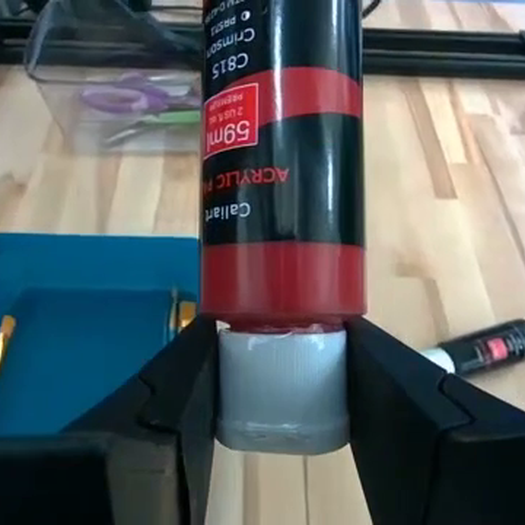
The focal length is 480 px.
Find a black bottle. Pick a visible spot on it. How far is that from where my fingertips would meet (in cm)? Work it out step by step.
Where the fingertips would meet: pixel (287, 340), depth ~ 10.9 cm
Black bottle: pixel (487, 350), depth ~ 36.2 cm
Ahead = object depth - fingertip depth = 36.2 - 10.9 = 25.3 cm
Right of the fingertips ~ 17.8 cm
Down from the fingertips ~ 5.1 cm
Total distance = sqrt(ahead**2 + right**2 + down**2) = sqrt(25.3**2 + 17.8**2 + 5.1**2) = 31.4 cm
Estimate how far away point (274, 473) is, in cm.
33.9
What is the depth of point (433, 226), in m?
0.47
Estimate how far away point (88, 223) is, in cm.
45.8
